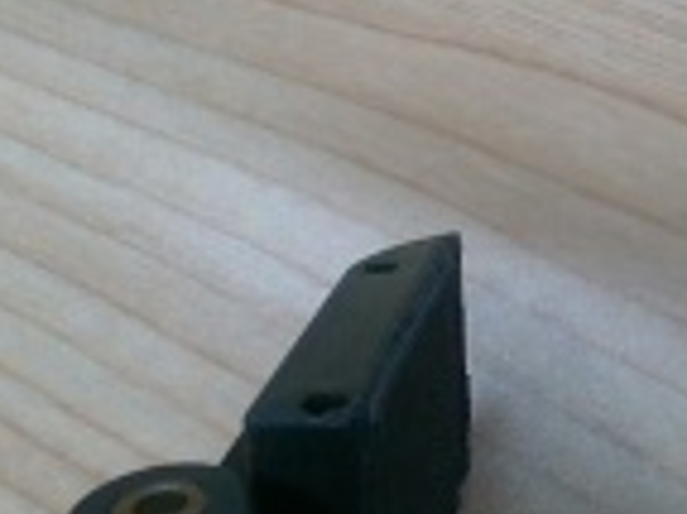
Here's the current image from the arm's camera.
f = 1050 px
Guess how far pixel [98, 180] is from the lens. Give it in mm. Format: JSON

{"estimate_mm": 138}

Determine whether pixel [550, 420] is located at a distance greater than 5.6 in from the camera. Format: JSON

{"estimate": false}

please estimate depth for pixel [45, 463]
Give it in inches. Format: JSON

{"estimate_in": 4.7}

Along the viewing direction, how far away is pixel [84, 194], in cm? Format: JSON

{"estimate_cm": 13.7}

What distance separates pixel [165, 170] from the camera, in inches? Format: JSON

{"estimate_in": 5.4}

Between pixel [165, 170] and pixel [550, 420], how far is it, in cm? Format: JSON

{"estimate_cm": 5.8}

